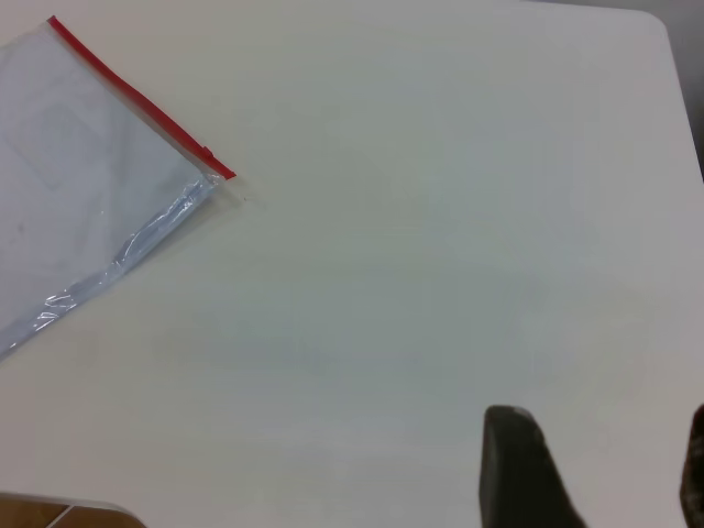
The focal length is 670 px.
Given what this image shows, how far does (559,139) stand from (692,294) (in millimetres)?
182

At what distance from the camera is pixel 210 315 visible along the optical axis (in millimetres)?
527

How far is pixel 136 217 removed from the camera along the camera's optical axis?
575 millimetres

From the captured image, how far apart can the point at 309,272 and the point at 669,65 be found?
428mm

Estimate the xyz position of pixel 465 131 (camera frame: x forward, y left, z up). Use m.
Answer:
(0.627, -0.112, 0.129)

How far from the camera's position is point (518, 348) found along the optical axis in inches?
20.10

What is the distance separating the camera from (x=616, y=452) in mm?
469

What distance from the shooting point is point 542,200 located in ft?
1.91

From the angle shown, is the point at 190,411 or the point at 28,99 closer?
the point at 190,411

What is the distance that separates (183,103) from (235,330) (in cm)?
25.1

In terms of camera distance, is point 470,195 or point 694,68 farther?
point 694,68

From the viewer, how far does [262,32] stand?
698 mm

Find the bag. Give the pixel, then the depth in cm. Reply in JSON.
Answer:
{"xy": [77, 198], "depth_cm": 58.5}

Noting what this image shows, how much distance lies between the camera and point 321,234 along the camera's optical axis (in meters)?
0.57

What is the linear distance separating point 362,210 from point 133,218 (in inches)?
7.71

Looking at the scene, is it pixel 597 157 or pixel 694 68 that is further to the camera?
pixel 694 68

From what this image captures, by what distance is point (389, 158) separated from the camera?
23.97 inches

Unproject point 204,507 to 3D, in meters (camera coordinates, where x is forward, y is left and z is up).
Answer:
(0.453, 0.095, -0.160)
